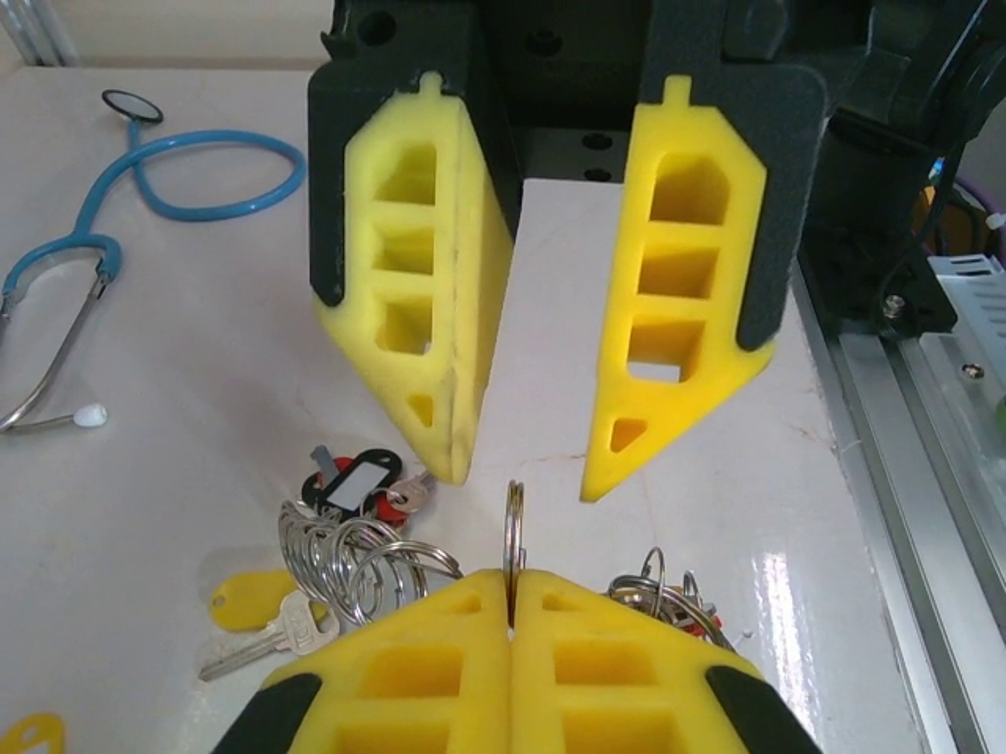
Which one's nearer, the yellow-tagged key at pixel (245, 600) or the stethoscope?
The yellow-tagged key
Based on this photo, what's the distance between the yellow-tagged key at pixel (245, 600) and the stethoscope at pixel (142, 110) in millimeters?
479 millimeters
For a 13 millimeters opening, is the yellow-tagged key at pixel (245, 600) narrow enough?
Nope
